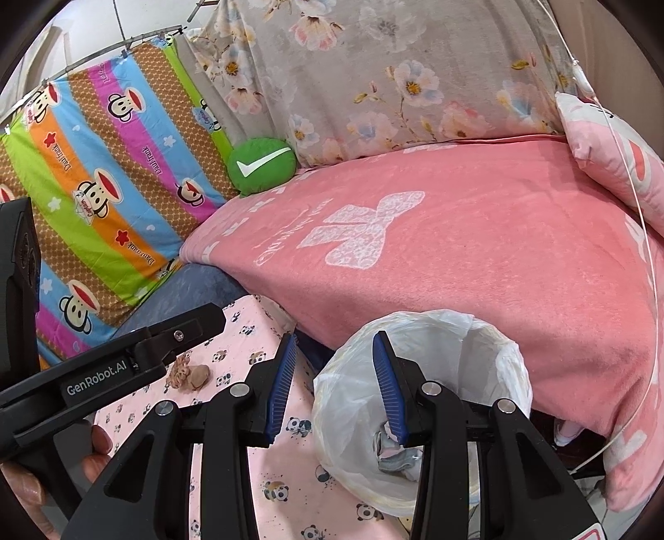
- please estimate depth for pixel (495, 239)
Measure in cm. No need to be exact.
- 33 centimetres.
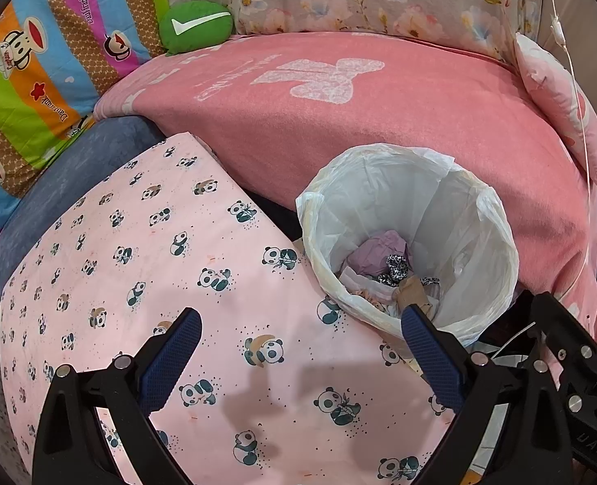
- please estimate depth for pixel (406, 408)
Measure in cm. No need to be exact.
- 16 centimetres.
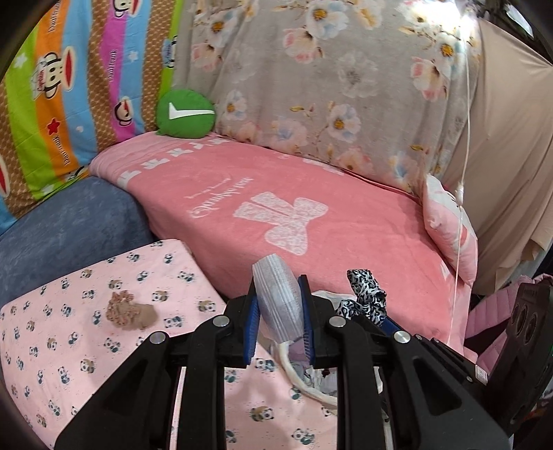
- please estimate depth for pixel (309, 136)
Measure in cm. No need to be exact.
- 94 centimetres.
